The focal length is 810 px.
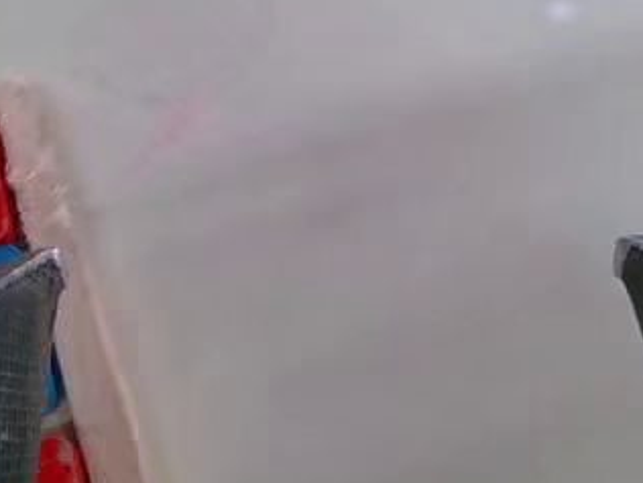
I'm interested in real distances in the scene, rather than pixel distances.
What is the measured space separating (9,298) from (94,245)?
0.240ft

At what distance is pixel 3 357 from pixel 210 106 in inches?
3.68

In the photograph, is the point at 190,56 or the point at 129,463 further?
the point at 190,56

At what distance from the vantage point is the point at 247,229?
0.499 ft

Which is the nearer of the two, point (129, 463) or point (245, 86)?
point (129, 463)

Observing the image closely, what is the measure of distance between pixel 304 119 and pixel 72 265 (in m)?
0.054

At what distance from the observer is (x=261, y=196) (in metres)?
0.155

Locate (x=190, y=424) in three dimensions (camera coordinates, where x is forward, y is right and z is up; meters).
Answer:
(0.138, -0.023, -0.031)

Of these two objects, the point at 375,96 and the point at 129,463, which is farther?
the point at 375,96

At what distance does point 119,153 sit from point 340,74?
0.048m

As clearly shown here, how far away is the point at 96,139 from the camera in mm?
158

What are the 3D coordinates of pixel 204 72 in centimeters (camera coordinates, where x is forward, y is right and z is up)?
(16.4, -2.4, 3.5)

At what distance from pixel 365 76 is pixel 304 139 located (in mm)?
19

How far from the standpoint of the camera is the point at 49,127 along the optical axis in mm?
158

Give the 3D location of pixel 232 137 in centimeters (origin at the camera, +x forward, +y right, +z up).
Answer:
(15.9, -1.8, 2.1)

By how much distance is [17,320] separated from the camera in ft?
0.262

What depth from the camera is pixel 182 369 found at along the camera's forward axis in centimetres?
14.1

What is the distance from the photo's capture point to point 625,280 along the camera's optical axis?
0.332 feet

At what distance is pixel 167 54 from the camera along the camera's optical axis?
0.541ft

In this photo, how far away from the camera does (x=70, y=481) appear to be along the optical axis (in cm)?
12.3

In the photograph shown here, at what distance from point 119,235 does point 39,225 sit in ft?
0.049
